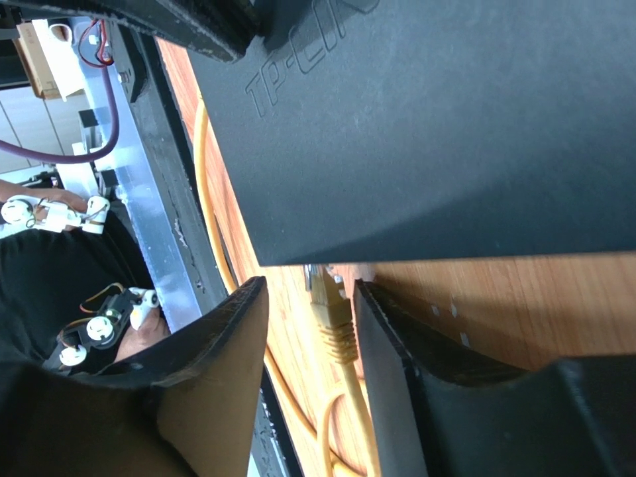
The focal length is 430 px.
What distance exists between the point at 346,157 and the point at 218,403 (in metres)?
0.054

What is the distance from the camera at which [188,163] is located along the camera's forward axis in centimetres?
32.4

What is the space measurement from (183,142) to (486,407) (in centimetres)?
31.6

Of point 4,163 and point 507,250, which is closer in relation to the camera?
point 507,250

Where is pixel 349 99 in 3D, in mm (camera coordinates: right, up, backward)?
(6, 27, -83)

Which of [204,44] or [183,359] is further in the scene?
[204,44]

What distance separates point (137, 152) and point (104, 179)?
352 mm

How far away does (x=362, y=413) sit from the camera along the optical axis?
0.504 ft

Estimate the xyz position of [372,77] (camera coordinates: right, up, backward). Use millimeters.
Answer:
(10, 29, -76)

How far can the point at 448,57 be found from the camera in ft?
0.200

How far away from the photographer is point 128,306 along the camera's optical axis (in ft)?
2.831

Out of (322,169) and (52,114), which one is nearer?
(322,169)

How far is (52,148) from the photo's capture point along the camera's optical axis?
3.815 meters

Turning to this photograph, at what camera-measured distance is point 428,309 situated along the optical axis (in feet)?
0.409

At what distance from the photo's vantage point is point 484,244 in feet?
0.221

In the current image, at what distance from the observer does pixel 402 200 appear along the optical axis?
0.081 metres

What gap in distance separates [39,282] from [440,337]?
949mm

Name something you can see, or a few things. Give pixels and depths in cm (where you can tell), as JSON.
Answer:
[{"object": "plug", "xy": [330, 310], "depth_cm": 14.0}, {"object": "yellow cable", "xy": [356, 407]}]
